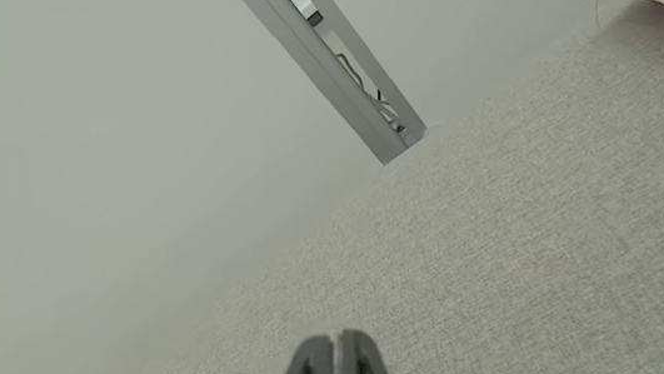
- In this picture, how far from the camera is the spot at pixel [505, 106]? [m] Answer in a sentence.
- The photo places the spot at pixel [505, 106] at a depth of 0.378 metres.
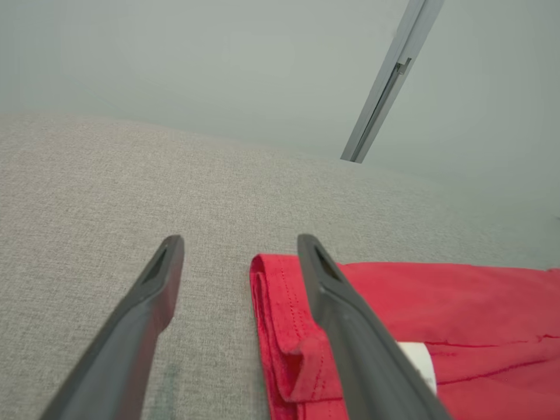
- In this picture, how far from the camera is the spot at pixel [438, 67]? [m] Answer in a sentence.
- The photo places the spot at pixel [438, 67] at a depth of 0.679 metres.
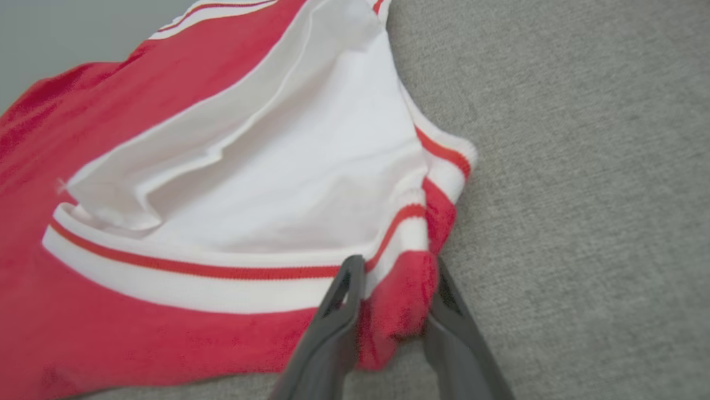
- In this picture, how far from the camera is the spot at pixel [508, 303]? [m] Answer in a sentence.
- The photo places the spot at pixel [508, 303] at a depth of 0.088 metres.
